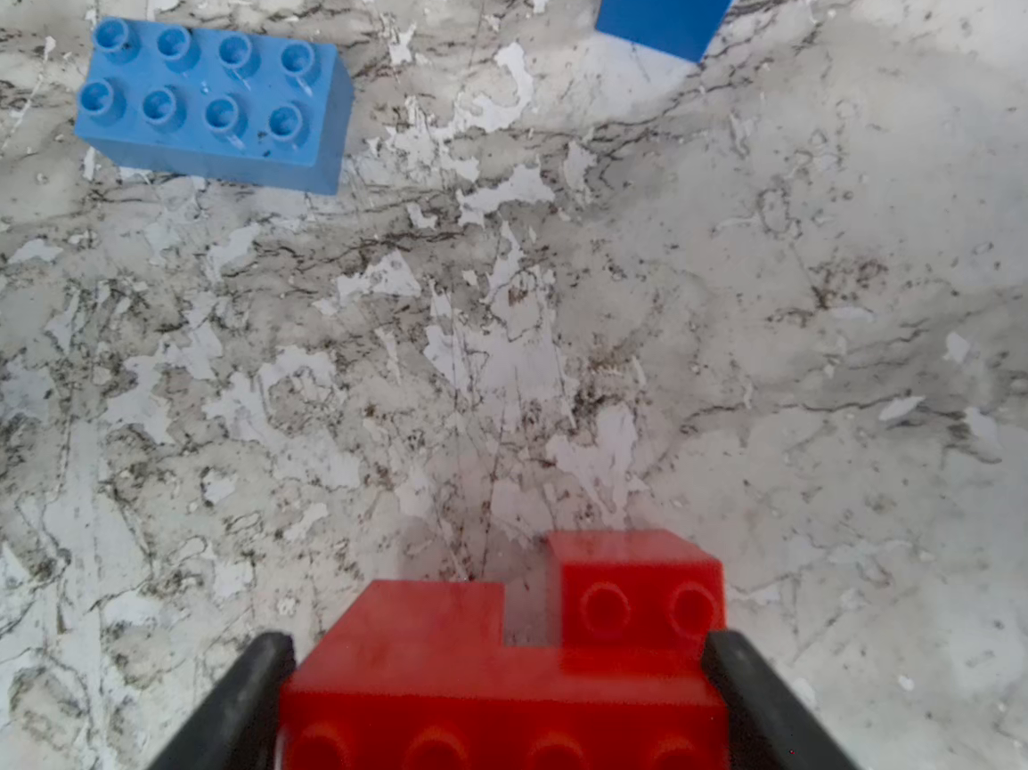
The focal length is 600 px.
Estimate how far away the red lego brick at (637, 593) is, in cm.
10.7
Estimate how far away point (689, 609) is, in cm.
10.5
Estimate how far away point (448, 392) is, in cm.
16.0
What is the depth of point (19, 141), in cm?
17.2
